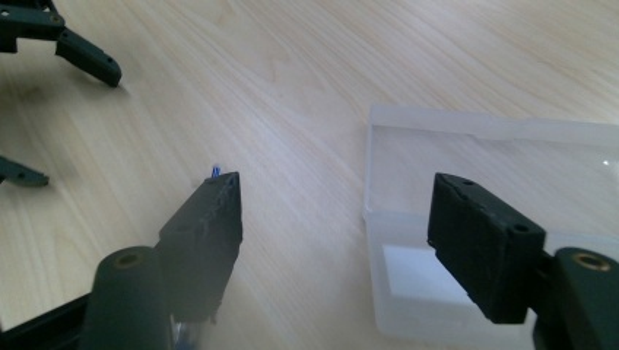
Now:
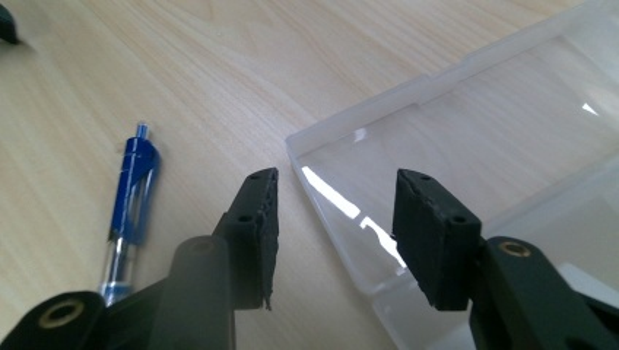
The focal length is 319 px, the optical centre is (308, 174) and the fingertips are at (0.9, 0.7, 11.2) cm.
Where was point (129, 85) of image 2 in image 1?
[204, 130]
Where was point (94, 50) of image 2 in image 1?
[176, 98]
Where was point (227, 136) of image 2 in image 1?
[283, 182]
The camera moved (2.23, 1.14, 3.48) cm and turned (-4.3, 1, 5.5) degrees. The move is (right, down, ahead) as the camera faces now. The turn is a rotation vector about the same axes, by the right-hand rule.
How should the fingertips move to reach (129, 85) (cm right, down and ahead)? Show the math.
In image 1: (204, 130)
Lens distortion: small
Corrected for the turn = (204, 130) rotated by (4.3, -1, -5.5) degrees = (192, 116)
Shift in x = 192 - 129 = 63 px
Pixels from centre = 192 - 308 = -116 px
Depth = (focal length × move right - pixels from centre × move ahead) / shift = (319 × 2.23 - (-116) × 3.48) / 63 = (711.37 - (-403.68)) / 63 = 1115.05 / 63 = 17.7 cm
Right of the camera = (x - centre x) × depth / focal length = (129 - 308) × 17.7 / 319 = -9.9 cm
Down from the camera = (y - centre y) × depth / focal length = (85 - 174) × 17.7 / 319 = -4.9 cm
From the fingertips = (right, down, depth) - fingertips = (-9.9, -4.9, 17.7) - (0.9, 0.7, 11.2) = (-10.8, -5.6, 6.5) cm
Would closing now pinch that exact spot? no
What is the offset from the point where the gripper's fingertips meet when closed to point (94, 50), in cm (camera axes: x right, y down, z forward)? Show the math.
In image 1: (176, 98)
Lens distortion: small
Corrected for the turn = (176, 98) rotated by (4.3, -1, -5.5) degrees = (159, 85)
Shift in x = 159 - 94 = 65 px
Pixels from centre = 159 - 308 = -149 px
Depth = (focal length × move right - pixels from centre × move ahead) / shift = (319 × 2.23 - (-149) × 3.48) / 65 = (711.37 - (-518.52)) / 65 = 1229.89 / 65 = 18.9 cm
Right of the camera ≈ -12.9 cm
Down from the camera ≈ -7.5 cm
From the fingertips = (right, down, depth) - fingertips = (-12.9, -7.5, 18.9) - (0.9, 0.7, 11.2) = (-13.8, -8.2, 7.7) cm
Would closing now pinch that exact spot? no
